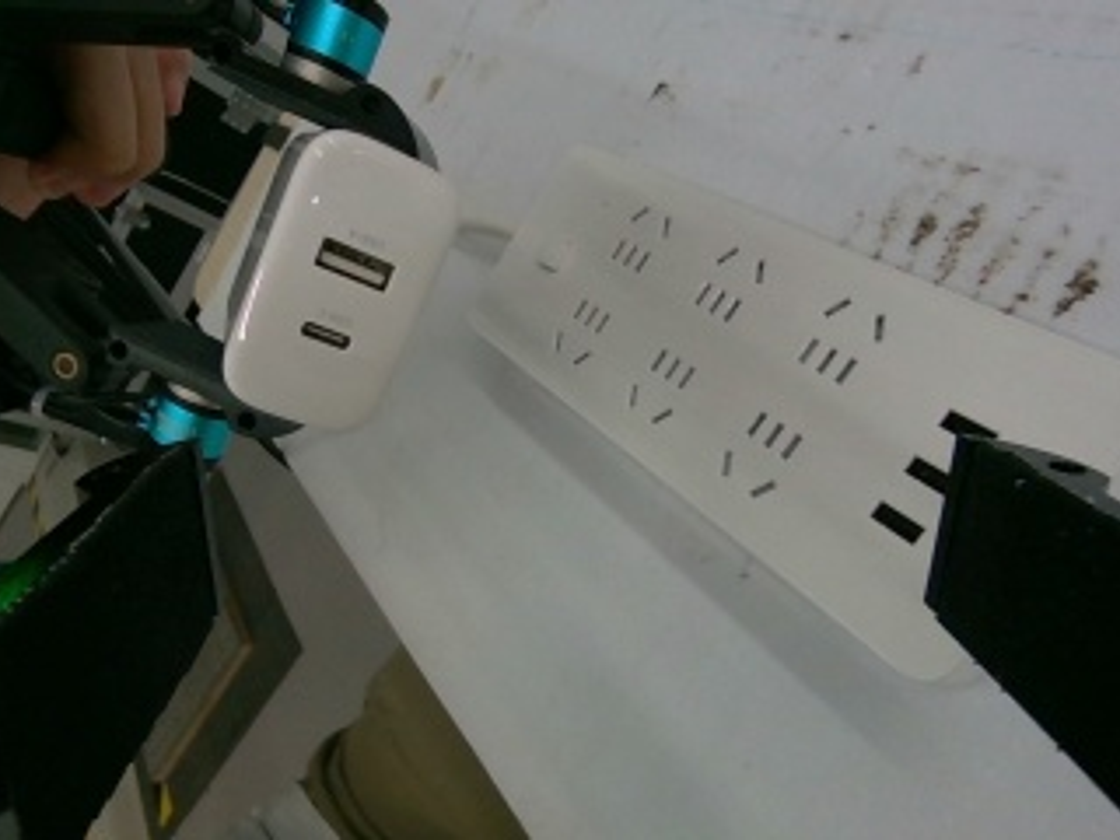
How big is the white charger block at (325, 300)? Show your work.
Real size ~ 4.6 cm
Endpoints: (279, 413), (388, 148)
Size in pixels = sqrt((388 - 279)**2 + (413 - 148)**2) = 287 px
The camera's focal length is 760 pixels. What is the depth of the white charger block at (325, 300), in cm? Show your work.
Distance = focal length * real size / size in pixels = 760 * 4.6 / 287 = 12.2 cm
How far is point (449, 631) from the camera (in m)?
0.32
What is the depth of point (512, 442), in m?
0.32
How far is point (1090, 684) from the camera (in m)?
0.07
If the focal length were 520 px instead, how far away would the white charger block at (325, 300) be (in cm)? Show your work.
Distance = focal length * real size / size in pixels = 520 * 4.6 / 287 = 8.3 cm
